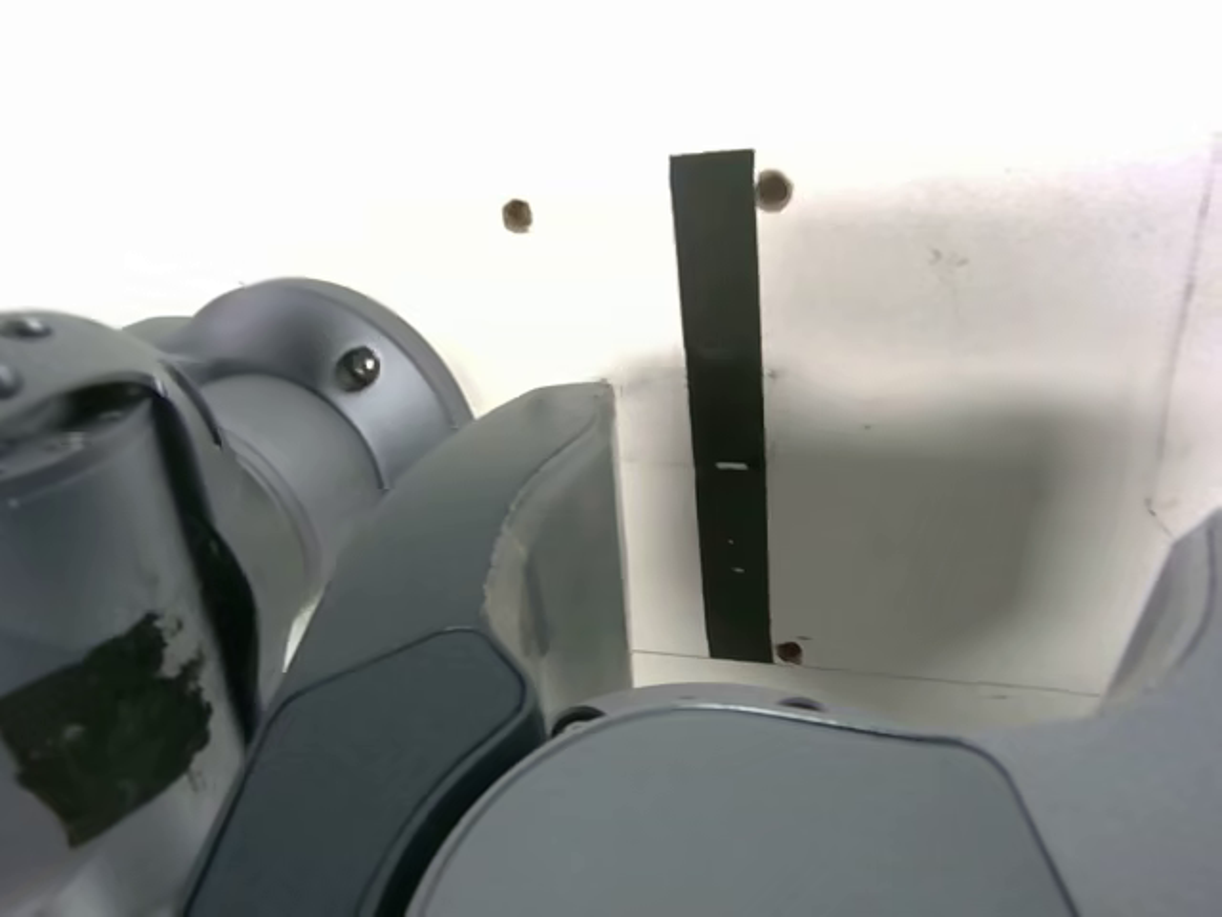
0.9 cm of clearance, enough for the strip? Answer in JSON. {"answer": false}
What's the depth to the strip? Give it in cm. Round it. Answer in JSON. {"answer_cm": 20}
